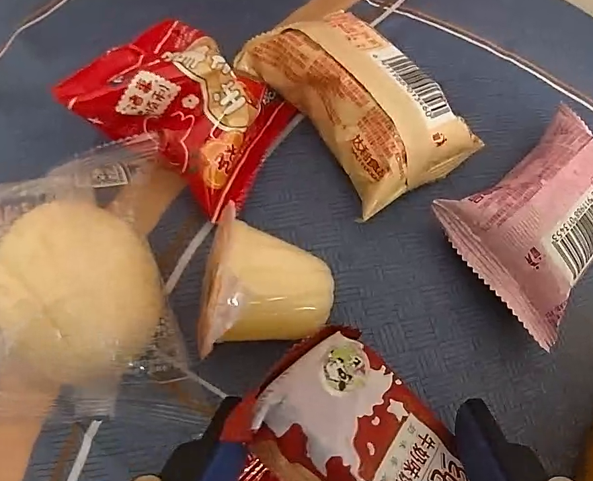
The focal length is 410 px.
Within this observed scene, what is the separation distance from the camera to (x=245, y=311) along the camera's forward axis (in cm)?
10.5

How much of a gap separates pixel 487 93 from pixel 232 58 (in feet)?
0.43

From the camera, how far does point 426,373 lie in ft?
0.43

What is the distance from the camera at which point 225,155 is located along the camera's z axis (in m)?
0.14

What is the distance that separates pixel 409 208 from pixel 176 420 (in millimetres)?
116

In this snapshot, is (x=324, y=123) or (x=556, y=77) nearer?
(x=324, y=123)

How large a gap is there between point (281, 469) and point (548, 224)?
0.376 ft

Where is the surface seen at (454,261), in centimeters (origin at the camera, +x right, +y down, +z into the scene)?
(6.0, 0.7, 14.8)

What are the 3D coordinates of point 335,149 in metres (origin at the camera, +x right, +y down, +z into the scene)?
(0.014, -0.035, 0.156)

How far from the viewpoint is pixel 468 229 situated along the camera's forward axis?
5.35 inches

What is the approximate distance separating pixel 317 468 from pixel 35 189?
0.11 meters

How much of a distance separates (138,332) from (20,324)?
0.116 feet

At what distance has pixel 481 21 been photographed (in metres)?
0.22

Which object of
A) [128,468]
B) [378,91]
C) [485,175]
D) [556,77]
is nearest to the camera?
[128,468]

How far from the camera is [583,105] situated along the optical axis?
0.19 m

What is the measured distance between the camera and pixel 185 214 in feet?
0.52

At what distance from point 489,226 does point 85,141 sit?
0.582ft

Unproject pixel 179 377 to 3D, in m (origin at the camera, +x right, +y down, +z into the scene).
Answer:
(-0.041, 0.045, 0.130)

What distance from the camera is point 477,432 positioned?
87mm

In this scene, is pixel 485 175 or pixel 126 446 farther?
pixel 485 175

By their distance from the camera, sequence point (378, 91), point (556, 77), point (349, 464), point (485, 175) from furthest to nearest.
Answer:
1. point (556, 77)
2. point (485, 175)
3. point (378, 91)
4. point (349, 464)

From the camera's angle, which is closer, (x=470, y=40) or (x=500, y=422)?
(x=500, y=422)

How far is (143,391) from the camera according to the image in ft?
0.42
